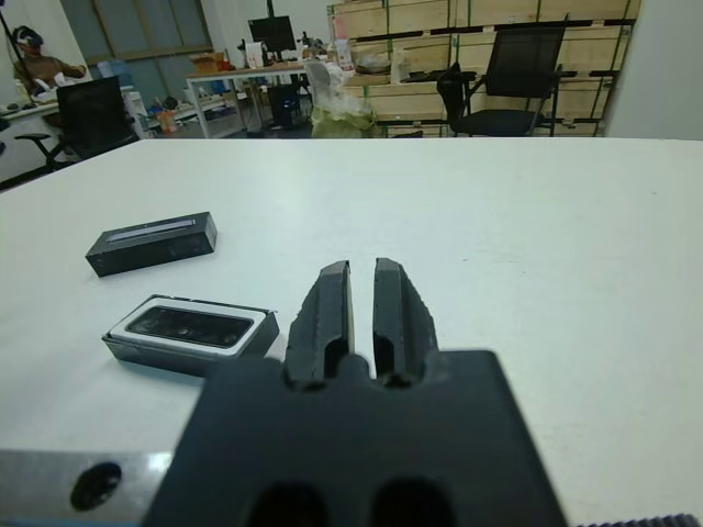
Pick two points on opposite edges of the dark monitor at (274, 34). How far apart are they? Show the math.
Real size ≈ 40.4 cm
Endpoints: (253, 37), (292, 32)
Size in the image = √((292 − 253)² + (37 − 32)²) = 39 px
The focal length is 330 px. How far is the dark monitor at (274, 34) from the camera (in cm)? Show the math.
Distance from the camera = focal length × real size / size in the image = 330 × 40.4 / 39 = 341.8 cm
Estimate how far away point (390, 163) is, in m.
0.532
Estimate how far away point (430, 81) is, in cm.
220.8
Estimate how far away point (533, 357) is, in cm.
20.6
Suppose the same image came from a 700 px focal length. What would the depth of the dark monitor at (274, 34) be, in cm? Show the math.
Distance from the camera = focal length × real size / size in the image = 700 × 40.4 / 39 = 725.1 cm
